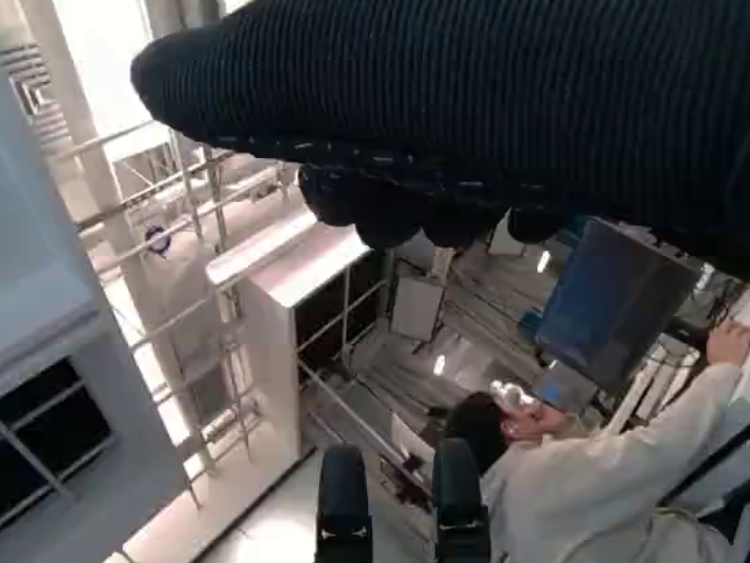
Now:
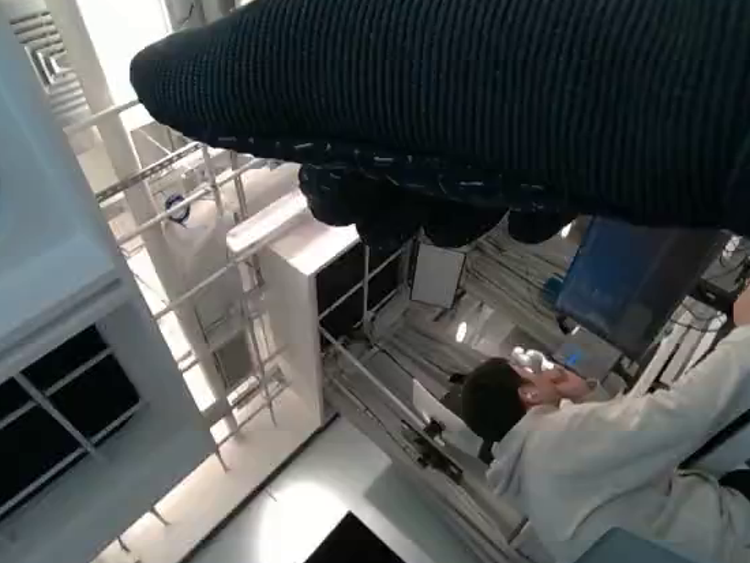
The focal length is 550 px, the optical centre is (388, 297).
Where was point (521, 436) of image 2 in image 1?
[503, 472]
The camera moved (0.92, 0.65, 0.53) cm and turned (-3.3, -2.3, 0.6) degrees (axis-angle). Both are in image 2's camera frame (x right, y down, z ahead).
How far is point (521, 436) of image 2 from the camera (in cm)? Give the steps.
Match in image 1: (503, 472)
Lens distortion: small
Without the rotation = (503, 472) rotated by (3.3, 2.3, -0.6) degrees = (526, 438)
Disparity in x = 526 − 521 = 5 px, too small to triangulate
Estimated depth ≈ 114.2 cm
